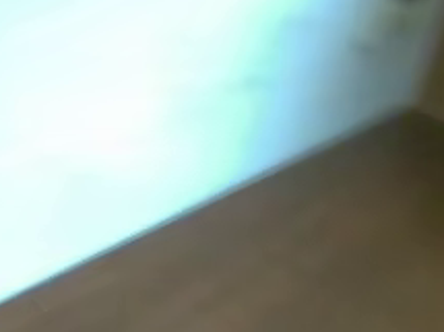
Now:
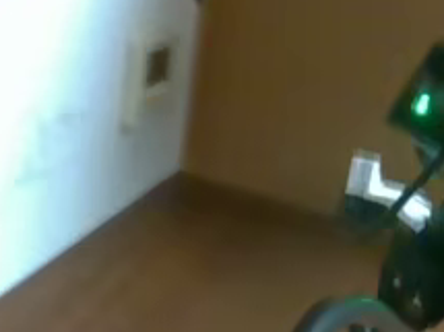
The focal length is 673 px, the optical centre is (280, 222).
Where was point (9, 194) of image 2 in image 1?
[219, 99]
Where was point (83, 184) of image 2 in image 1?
[301, 102]
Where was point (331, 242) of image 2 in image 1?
out of view
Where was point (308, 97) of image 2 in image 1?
out of view
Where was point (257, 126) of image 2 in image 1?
out of view
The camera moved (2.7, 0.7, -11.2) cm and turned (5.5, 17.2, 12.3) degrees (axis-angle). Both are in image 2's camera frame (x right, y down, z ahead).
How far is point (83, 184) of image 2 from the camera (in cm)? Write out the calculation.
Match in image 1: (301, 102)
Lens distortion: small
With the camera's turn undone = (301, 102) rotated by (-5.5, -17.2, -12.3) degrees = (77, 185)
Shift in x = 77 - 83 = -6 px, too small to triangulate
Depth by eye: about 88.2 cm
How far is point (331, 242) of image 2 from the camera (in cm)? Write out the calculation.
Match in image 1: out of view, so can't triangulate
Depth by eye: about 106.2 cm
